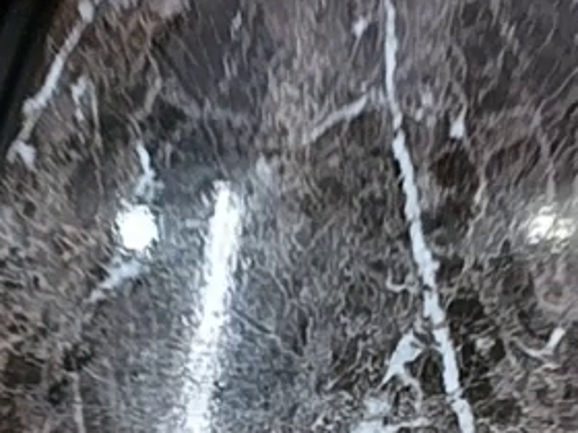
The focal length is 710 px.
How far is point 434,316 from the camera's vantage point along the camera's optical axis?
25.2 cm

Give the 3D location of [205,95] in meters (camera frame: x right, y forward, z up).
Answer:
(-0.038, 0.320, 0.055)

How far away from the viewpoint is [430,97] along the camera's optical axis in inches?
11.45

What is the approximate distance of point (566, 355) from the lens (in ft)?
0.765

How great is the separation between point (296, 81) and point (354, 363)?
12.9cm

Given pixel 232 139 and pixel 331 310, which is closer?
pixel 331 310

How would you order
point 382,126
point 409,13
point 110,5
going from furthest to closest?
point 110,5
point 409,13
point 382,126

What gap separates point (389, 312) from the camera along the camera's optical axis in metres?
0.257

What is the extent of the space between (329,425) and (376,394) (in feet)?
0.067

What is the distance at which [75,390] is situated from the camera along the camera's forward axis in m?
0.276

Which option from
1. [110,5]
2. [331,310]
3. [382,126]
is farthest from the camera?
[110,5]

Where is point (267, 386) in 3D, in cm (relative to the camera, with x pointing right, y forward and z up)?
(-0.8, 25.7, -6.3)

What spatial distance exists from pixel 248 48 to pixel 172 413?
0.169 metres

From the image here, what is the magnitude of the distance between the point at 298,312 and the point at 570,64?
0.155 meters

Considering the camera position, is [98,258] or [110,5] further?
[110,5]

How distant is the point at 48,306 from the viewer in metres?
0.295

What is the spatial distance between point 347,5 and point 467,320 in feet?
0.526

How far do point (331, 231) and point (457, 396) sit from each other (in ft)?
0.265

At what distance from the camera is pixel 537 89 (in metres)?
0.280

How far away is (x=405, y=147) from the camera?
283 millimetres

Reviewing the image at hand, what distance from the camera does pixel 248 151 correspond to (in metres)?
0.301

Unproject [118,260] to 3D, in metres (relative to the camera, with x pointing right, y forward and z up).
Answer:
(-0.072, 0.295, -0.018)

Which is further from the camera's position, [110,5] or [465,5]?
[110,5]
